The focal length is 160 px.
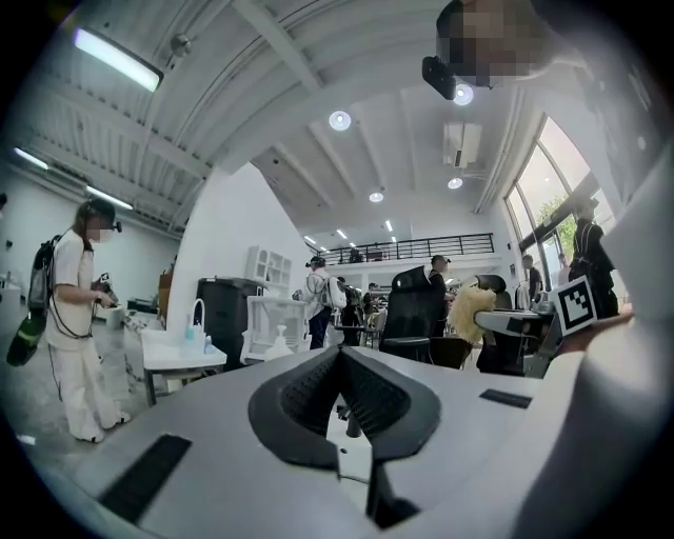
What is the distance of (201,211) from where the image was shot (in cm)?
147.2

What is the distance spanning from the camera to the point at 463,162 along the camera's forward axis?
11.580 ft

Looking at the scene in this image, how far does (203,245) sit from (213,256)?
13.02 inches

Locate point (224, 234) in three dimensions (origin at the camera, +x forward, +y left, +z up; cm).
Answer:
(206.8, 167.2, 49.3)

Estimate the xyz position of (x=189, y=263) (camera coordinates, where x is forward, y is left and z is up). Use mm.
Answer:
(1336, 1573, 37)

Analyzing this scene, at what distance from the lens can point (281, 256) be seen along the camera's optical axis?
3401 mm

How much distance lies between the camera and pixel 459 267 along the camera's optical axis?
15.503ft

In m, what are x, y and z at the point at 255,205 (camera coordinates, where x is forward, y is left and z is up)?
(2.846, 1.617, 1.221)

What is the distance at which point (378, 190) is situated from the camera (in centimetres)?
599.1

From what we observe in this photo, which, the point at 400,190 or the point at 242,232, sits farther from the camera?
the point at 400,190

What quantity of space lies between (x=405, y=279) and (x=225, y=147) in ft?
8.178

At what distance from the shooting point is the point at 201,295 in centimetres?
132.8

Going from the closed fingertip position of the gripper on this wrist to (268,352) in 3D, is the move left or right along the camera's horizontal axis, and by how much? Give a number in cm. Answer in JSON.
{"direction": "left", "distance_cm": 24.1}

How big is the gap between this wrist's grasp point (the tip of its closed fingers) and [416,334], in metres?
0.975

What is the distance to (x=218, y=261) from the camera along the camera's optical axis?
192.1cm

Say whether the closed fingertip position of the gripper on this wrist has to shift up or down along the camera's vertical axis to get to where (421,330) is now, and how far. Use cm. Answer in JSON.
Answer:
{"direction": "down", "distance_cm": 32.8}

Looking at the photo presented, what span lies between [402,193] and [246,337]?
706.7 cm

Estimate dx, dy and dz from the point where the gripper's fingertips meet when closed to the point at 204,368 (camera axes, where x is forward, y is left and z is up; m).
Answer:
(0.560, 0.773, -0.538)

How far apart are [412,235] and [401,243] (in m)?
0.540

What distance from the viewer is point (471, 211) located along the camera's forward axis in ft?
17.087

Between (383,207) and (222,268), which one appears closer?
(222,268)

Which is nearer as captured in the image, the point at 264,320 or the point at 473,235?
the point at 264,320

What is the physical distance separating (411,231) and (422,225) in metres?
0.518

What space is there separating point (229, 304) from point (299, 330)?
27.57 inches

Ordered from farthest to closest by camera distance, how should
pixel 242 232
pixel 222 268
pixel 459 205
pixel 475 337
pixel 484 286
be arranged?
pixel 459 205 → pixel 242 232 → pixel 222 268 → pixel 484 286 → pixel 475 337

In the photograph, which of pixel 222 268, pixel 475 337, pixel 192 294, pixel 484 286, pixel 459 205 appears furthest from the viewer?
pixel 459 205

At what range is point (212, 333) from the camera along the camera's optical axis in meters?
1.184
